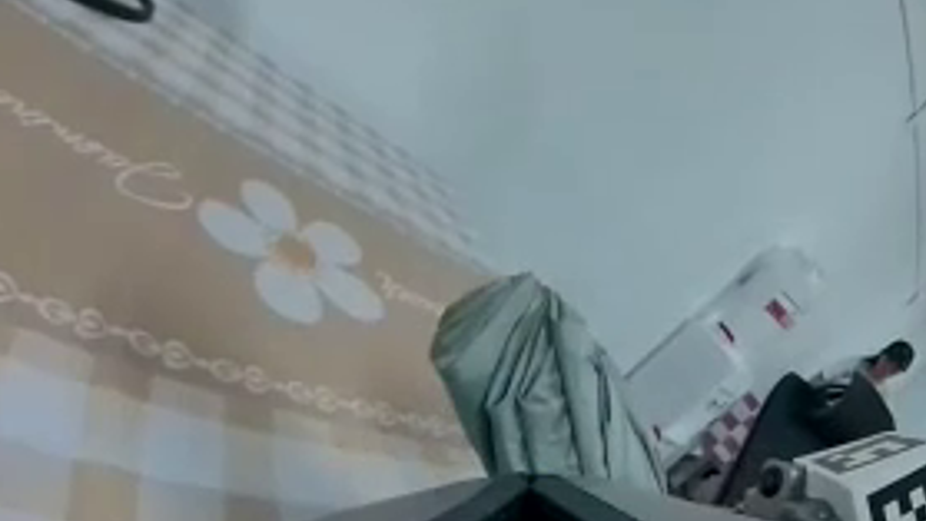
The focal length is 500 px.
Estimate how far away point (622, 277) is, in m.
1.562
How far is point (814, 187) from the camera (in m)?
1.746
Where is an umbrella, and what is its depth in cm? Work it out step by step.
Position in the image: (529, 379)
Endpoints: (470, 437), (613, 366)
Size in pixels = √((613 - 470)² + (437 - 366)²) = 160 px
True size ≈ 6.7 cm
Distance from the camera = focal length · true size / size in pixels = 500 · 6.7 / 160 = 20.9 cm
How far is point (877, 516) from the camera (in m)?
0.174
